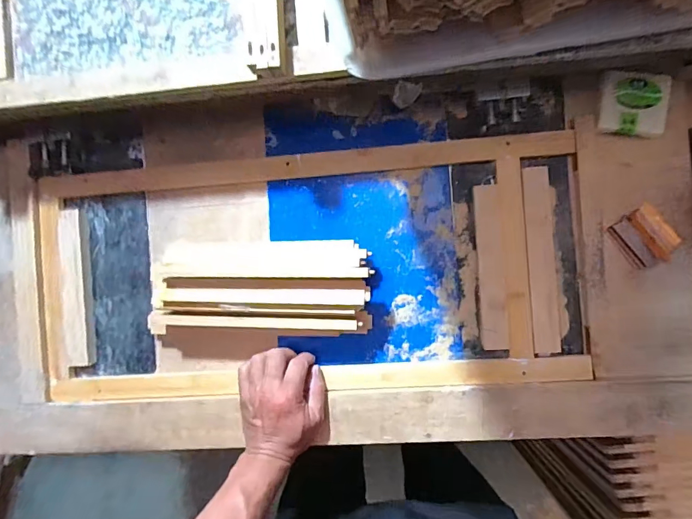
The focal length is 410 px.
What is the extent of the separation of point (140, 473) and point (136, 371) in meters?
1.174

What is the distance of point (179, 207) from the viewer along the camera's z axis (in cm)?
56.3

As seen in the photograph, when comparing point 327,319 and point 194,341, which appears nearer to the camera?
point 327,319

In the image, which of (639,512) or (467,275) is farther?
(639,512)

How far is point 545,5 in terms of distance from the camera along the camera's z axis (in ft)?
1.143

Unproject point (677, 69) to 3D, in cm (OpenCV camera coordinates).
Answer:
(39.1, -22.4, 45.7)

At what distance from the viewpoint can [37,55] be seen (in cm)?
48.6

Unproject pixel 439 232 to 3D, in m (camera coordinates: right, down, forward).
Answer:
(0.120, -0.034, 0.510)

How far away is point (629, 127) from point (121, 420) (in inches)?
28.45

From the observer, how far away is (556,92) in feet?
1.589

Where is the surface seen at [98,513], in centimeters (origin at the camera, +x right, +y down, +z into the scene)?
(-89.4, 92.5, 154.3)

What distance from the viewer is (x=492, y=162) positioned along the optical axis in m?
0.492

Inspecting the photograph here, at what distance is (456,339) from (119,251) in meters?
0.464

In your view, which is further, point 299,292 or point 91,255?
point 91,255

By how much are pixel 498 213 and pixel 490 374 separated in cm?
19.7

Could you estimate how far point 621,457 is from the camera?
559 millimetres

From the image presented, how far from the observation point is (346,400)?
1.673 ft

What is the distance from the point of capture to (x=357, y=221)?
0.526 meters

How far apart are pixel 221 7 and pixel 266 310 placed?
34.0 centimetres

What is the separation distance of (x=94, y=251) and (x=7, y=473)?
1.334 m

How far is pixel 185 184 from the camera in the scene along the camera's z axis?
56.5 cm
